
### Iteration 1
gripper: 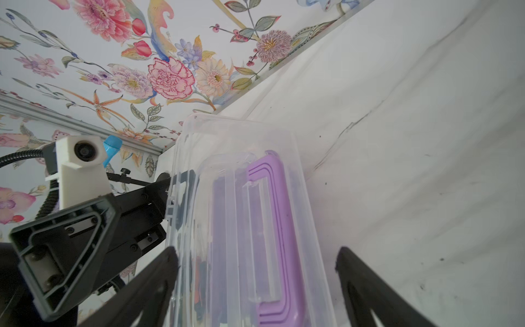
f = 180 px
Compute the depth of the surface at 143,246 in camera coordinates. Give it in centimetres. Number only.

20.0

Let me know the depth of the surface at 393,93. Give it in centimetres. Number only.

27.2

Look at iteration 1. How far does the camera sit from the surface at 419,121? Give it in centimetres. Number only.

24.1


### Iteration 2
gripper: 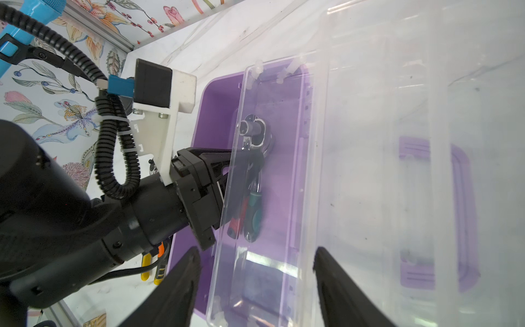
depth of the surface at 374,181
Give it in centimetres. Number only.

20.1

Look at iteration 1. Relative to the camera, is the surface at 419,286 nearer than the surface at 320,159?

yes

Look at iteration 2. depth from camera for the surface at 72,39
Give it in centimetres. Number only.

55.4


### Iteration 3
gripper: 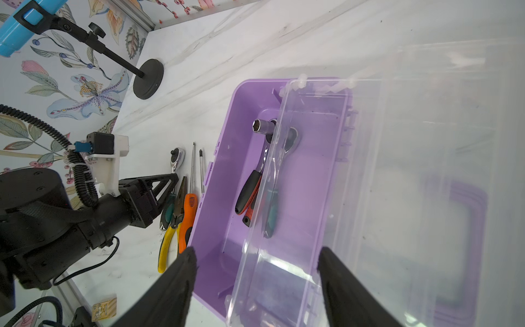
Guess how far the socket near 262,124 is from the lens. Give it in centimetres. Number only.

26.3


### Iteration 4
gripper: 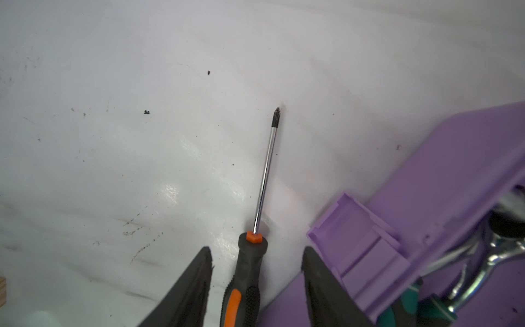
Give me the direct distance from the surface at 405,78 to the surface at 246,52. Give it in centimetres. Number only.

12.9

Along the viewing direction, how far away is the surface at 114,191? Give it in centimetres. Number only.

17.9

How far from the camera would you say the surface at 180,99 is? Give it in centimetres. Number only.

16.5

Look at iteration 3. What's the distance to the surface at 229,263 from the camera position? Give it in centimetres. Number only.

27.9

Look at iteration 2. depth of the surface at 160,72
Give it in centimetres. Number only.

14.6

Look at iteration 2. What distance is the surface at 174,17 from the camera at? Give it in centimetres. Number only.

52.0

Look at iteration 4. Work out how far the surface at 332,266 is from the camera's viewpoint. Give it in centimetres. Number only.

12.1

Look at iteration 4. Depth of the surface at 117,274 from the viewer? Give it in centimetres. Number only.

18.5

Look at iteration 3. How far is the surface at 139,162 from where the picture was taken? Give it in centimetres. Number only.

45.7

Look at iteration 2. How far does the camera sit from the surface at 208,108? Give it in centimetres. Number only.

29.4

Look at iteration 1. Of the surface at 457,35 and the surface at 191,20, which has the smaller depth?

surface at 457,35

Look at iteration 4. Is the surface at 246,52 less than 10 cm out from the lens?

no

